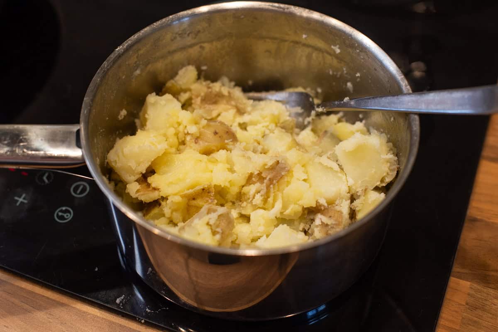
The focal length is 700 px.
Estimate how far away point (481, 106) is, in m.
0.309
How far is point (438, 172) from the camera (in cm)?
41.6
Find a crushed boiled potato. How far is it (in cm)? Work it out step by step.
Pixel: (246, 167)
Edges: (111, 151), (390, 181)
Span in pixels = √((390 − 111)² + (181 − 151)²) = 281 px
Actual span ≈ 15.0 cm
Depth = focal length × actual span ÷ span in pixels = 700 × 15.0 ÷ 281 = 37.4 cm
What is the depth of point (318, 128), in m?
0.434
